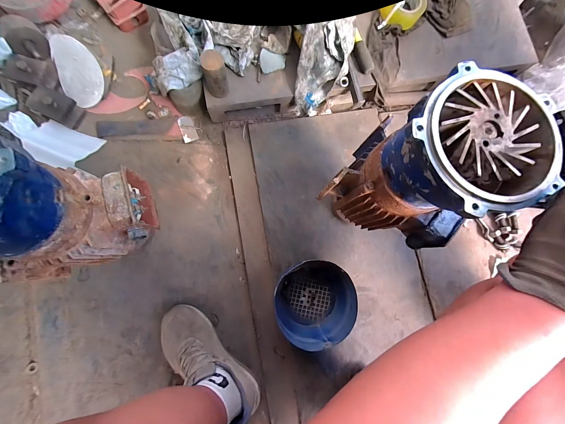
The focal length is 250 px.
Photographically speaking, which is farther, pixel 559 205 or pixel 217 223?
pixel 217 223

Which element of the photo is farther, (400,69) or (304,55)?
(400,69)

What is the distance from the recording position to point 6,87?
65.9 cm

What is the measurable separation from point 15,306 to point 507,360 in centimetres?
90.7

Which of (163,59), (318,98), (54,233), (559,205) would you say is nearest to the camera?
(559,205)

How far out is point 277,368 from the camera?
0.628 meters

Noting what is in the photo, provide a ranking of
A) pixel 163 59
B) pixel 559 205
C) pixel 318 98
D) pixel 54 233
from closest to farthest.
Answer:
pixel 559 205 → pixel 54 233 → pixel 163 59 → pixel 318 98

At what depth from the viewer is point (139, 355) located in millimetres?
612

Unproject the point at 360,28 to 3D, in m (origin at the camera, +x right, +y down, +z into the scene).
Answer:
(0.226, -0.534, 0.717)

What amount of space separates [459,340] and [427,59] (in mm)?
791

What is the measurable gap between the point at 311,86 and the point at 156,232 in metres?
0.554

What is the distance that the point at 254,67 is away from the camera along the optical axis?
65.7 centimetres

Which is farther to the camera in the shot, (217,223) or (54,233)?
(217,223)

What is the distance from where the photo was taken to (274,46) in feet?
2.146

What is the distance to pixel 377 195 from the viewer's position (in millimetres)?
406

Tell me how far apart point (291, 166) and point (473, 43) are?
2.204 feet

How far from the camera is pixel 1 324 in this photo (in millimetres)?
616

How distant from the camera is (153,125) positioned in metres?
0.700

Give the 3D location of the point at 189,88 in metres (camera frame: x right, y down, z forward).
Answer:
(-0.232, -0.307, 0.614)

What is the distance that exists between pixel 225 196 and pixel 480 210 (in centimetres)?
57.4

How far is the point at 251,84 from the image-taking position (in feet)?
2.153

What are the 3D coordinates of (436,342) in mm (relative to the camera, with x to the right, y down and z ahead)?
(138, 117, 221)

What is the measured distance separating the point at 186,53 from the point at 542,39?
133.6 cm
